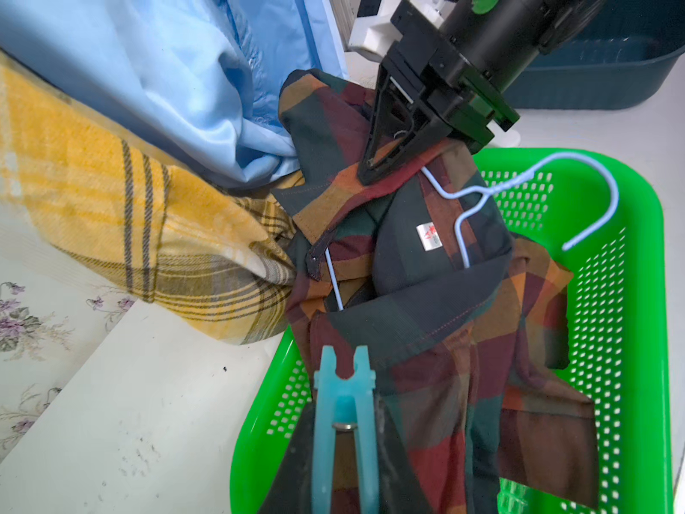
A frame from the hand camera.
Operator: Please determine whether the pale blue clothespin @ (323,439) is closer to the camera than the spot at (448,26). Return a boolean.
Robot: true
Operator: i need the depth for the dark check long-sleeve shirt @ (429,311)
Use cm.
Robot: 18.2
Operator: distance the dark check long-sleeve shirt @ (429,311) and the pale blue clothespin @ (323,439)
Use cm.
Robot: 12.2
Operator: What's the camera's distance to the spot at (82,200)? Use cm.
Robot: 12.4
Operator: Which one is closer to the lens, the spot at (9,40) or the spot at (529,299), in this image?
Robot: spot at (9,40)
